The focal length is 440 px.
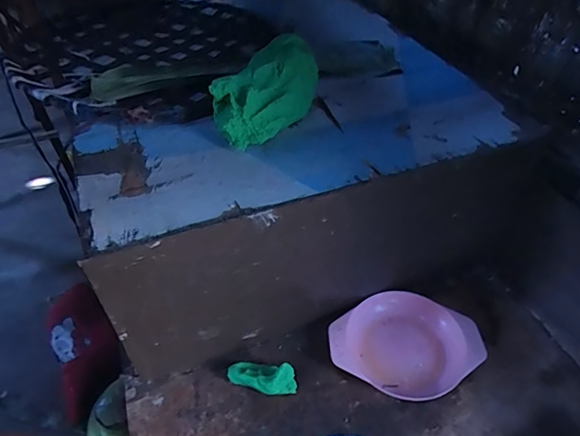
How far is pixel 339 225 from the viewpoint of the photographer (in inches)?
18.68

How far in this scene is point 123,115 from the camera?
0.501m

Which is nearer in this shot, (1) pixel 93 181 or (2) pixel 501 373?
(1) pixel 93 181

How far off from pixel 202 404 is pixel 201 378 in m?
0.033

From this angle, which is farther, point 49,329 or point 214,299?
point 49,329

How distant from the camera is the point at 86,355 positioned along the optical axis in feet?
4.067

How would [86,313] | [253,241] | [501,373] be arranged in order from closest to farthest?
1. [253,241]
2. [501,373]
3. [86,313]

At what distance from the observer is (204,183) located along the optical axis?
1.453ft

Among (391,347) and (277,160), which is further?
(391,347)

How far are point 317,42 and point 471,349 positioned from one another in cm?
47.6

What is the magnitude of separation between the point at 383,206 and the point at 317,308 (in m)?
0.175

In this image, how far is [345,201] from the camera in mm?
449

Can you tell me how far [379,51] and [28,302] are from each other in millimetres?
1394

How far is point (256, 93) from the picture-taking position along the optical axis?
0.471 metres

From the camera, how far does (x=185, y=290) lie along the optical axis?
44.7 centimetres

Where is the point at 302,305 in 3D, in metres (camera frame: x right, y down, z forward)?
(0.016, 0.110, 0.556)

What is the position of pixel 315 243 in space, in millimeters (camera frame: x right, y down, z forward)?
(28, 28, 478)

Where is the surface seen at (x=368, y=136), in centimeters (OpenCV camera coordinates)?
(9.1, -9.4, 50.8)

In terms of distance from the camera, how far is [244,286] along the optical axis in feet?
1.576

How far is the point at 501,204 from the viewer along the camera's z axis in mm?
557

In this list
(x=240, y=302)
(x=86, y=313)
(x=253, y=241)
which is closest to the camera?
(x=253, y=241)

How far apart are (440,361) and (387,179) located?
0.260 m

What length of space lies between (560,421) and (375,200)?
1.119ft
